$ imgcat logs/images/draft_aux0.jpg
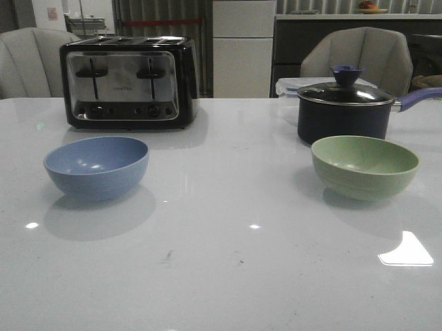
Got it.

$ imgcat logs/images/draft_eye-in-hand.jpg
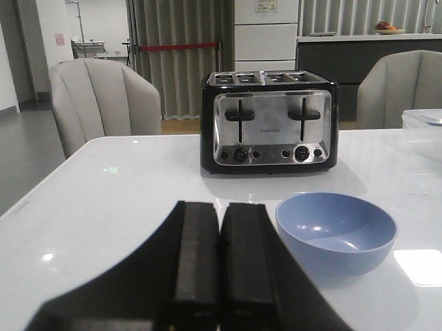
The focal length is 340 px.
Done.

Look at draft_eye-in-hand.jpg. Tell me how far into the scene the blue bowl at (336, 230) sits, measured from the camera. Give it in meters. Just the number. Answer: 0.447
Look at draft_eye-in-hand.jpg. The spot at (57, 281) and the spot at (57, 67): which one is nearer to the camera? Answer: spot at (57, 281)
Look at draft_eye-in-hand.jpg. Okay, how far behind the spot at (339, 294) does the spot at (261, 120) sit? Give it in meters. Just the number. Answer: 0.259
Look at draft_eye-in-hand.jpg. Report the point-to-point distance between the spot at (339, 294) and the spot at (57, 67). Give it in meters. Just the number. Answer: 1.462
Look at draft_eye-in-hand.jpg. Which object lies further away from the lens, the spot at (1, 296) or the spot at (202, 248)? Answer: spot at (1, 296)
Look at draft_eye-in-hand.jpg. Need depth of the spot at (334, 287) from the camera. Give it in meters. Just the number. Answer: 0.371
